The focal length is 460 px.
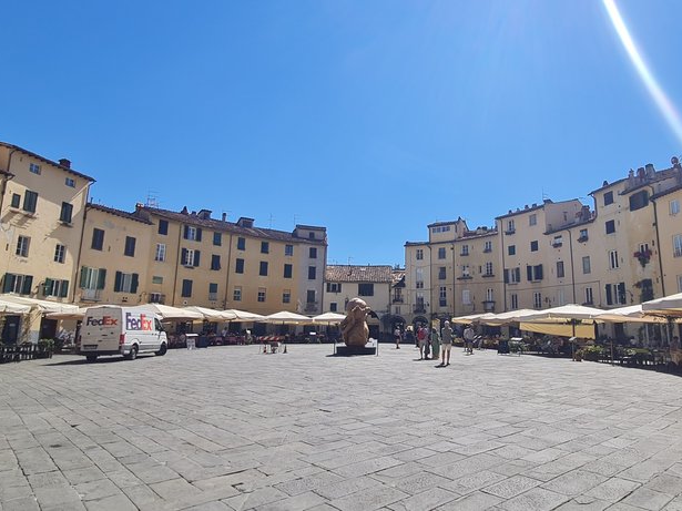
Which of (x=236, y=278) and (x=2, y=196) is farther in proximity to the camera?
(x=236, y=278)

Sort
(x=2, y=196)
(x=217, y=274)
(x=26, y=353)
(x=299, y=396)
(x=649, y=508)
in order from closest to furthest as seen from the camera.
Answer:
(x=649, y=508) < (x=299, y=396) < (x=26, y=353) < (x=2, y=196) < (x=217, y=274)

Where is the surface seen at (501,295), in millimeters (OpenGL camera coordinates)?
(17110, -4172, -47117)

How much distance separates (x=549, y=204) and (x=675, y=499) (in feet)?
142

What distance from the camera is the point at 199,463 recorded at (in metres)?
5.03

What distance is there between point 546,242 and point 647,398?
3536 centimetres

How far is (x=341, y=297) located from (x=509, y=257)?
22.2m

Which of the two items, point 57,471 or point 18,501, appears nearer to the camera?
point 18,501

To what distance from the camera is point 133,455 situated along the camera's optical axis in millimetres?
5440

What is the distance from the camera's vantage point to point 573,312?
61.7 ft

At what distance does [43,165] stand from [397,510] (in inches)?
1324

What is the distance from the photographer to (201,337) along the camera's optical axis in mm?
34445

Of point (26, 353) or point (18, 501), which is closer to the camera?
point (18, 501)

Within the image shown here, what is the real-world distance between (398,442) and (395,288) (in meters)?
53.6

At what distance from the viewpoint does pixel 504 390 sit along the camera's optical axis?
1015 centimetres

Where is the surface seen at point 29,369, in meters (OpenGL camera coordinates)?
(-10.73, -3.97, -17.20)

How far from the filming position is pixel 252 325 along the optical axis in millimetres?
48056

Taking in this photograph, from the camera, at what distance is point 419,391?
401 inches

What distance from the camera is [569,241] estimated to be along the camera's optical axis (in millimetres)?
38332

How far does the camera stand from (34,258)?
29.5m

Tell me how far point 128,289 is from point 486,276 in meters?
34.4

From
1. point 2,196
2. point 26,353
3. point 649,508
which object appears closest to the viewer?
point 649,508

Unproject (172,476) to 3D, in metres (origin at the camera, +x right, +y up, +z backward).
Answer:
(-1.60, -2.13, -4.64)
